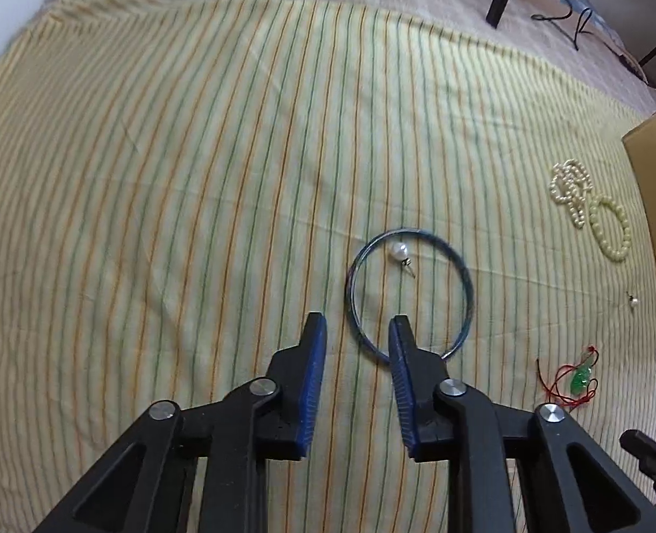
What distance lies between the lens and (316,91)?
17.4 centimetres

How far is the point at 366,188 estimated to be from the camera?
165 millimetres

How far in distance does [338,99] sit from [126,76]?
0.445 feet

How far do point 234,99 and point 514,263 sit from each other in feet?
0.612

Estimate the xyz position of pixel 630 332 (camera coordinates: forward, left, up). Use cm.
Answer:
(18.3, -24.5, -6.2)

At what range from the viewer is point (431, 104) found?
0.189 meters

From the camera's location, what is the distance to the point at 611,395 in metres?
0.167

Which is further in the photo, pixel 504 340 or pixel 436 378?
pixel 504 340

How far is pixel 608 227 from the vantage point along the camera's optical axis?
20.0cm

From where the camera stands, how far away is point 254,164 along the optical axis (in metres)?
0.156

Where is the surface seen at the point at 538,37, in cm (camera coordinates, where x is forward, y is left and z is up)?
(25.6, -24.0, 26.2)

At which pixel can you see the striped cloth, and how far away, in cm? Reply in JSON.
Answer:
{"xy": [139, 170], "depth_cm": 14.4}

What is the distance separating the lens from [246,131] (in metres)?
0.160

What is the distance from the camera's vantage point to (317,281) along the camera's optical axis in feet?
0.495

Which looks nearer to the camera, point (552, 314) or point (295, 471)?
point (295, 471)

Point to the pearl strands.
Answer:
(572, 189)

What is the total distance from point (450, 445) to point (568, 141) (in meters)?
0.274

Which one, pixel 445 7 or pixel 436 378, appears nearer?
pixel 436 378

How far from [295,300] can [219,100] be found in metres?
0.116
